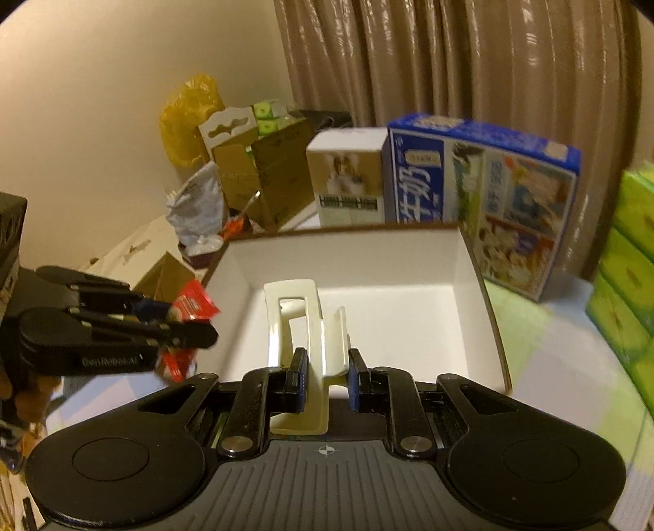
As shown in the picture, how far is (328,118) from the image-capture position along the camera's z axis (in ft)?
4.47

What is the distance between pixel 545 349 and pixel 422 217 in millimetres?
281

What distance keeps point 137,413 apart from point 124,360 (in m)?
0.09

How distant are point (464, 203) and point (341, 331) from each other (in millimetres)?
349

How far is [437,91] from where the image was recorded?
105.7cm

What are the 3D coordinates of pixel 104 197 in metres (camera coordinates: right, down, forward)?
(-1.175, -0.450, 1.265)

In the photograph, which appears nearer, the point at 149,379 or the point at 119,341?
the point at 119,341

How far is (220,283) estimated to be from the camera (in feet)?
1.38

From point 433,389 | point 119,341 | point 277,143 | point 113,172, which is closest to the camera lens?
point 433,389

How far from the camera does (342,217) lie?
1.849 feet

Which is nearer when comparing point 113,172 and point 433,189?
point 433,189

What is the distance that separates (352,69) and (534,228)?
4.446 ft

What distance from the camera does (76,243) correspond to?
124.0 centimetres

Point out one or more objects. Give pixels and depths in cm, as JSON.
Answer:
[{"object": "packet", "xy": [192, 306], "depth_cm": 21.1}, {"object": "checked tablecloth", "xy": [552, 368], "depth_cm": 31.2}]

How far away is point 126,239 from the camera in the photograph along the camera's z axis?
4.760 ft

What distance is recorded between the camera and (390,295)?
460 millimetres

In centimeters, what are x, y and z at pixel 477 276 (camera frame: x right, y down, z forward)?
(17.0, -0.6, 31.3)

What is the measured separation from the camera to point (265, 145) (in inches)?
42.93
